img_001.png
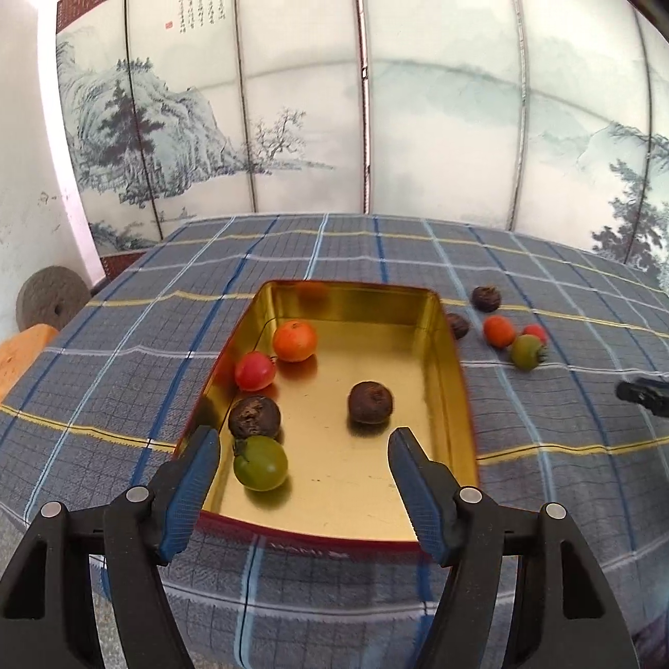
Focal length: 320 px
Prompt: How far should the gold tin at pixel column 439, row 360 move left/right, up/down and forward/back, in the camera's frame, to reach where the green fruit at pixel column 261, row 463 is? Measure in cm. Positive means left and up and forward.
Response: (14.6, -5.9, -8.0)

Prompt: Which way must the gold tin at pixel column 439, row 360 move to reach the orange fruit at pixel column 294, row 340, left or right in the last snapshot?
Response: left

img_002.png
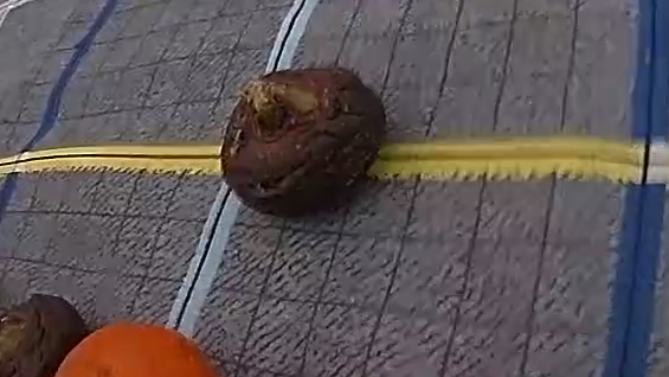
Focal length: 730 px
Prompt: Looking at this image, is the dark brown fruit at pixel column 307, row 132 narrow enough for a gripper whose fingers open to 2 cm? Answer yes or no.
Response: No.

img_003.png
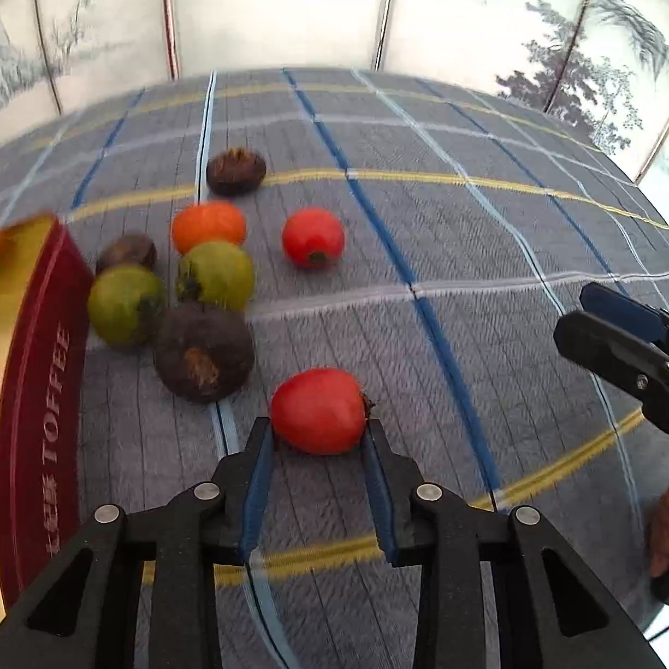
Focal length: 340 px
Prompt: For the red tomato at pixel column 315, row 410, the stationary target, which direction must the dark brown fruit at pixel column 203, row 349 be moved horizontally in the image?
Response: right

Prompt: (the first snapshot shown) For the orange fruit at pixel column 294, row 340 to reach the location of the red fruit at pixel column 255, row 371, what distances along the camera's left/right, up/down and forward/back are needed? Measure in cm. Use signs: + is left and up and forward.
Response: (3.2, -2.5, -2.1)

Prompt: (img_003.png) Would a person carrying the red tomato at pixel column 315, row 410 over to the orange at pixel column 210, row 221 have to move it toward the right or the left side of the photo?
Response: left

